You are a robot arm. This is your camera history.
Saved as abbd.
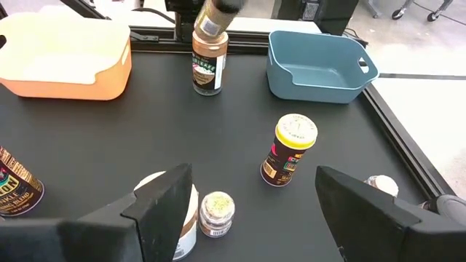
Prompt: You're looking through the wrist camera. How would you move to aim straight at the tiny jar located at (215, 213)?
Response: Left: 31 mm and down: 117 mm

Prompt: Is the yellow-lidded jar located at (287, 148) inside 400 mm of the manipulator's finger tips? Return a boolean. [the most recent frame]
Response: True

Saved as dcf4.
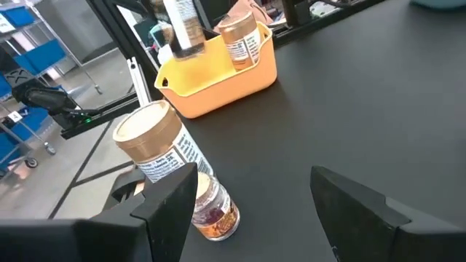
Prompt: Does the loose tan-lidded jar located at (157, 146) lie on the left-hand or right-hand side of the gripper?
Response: Left

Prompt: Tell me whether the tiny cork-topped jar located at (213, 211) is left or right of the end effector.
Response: Left

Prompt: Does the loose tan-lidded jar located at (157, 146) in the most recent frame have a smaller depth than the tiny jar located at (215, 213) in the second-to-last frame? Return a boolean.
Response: True

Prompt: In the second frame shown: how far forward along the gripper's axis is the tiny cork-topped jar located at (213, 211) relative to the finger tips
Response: 66 mm

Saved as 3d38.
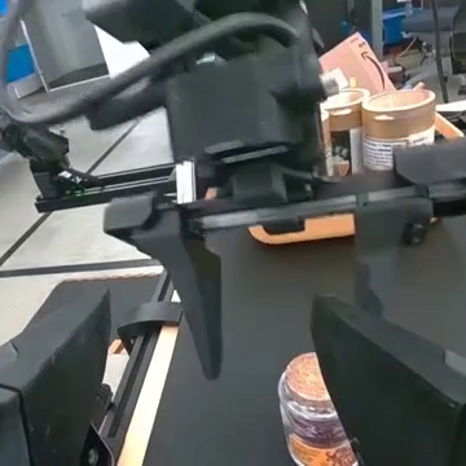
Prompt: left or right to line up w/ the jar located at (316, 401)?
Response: Right

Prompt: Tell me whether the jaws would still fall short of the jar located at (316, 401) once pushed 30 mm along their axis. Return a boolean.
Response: True

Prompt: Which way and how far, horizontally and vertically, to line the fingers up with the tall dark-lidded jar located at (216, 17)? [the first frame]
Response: Left: 35 mm and up: 89 mm

